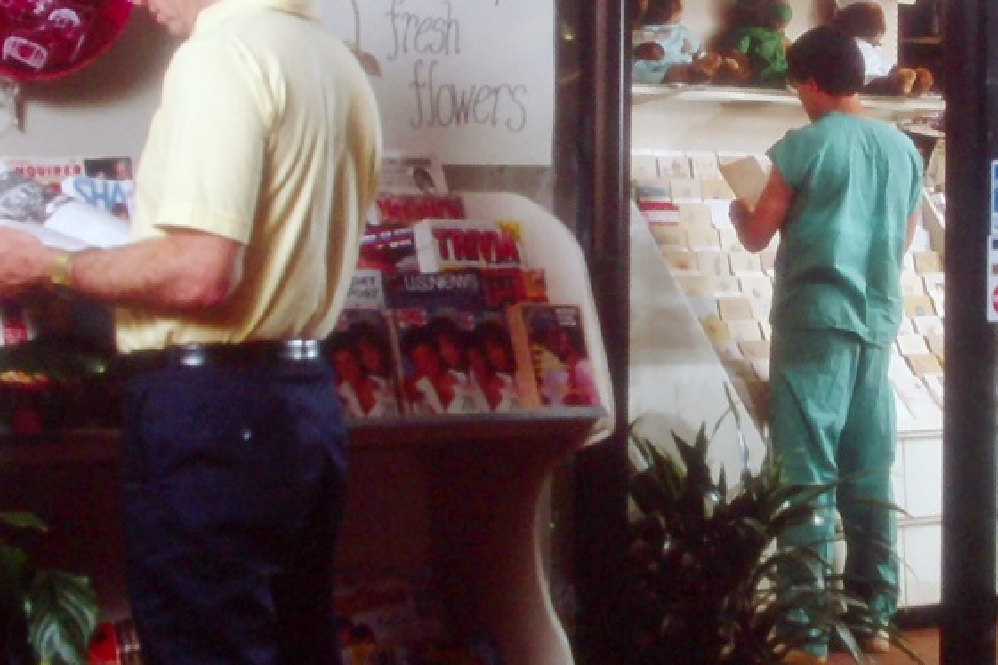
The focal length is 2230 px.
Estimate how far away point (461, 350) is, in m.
3.643
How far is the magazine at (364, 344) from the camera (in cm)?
354.5
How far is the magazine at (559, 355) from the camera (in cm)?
372.1
